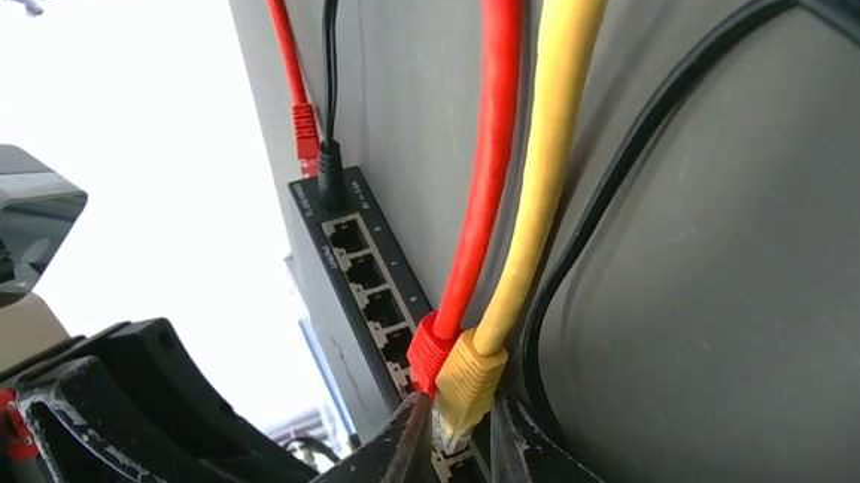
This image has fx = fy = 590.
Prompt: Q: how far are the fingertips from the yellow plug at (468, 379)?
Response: About 0.6 inches.

